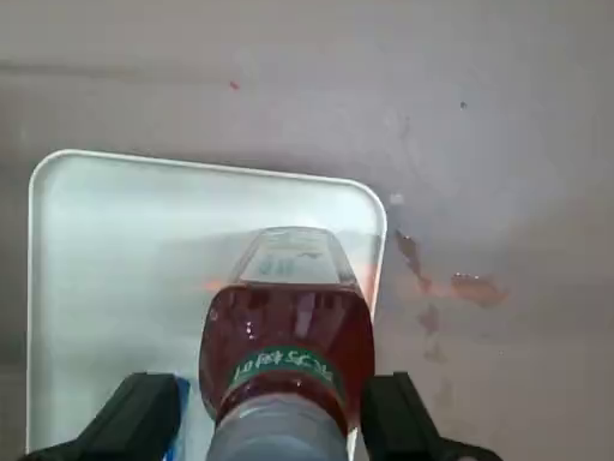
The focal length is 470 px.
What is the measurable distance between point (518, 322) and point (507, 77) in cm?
19.0

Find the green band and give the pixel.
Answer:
(284, 365)

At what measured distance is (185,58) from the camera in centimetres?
33.9

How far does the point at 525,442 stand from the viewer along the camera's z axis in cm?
38.7

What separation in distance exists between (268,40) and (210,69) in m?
0.047

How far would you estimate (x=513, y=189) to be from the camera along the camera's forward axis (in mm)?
356

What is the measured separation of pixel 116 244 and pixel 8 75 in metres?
0.146

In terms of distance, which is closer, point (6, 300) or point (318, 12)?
point (318, 12)

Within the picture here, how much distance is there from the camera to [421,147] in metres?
0.350

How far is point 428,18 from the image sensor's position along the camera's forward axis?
0.337 m

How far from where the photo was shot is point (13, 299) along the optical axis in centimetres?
36.3

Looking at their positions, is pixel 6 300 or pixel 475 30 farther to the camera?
pixel 6 300

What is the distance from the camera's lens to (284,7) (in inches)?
13.19

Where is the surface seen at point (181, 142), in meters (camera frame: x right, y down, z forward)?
(-0.094, -0.066, 0.347)

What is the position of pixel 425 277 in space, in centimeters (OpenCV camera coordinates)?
(9.3, 3.7, 36.5)

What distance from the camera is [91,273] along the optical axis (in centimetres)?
36.0

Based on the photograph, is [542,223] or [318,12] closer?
[318,12]

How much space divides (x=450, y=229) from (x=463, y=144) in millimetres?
65
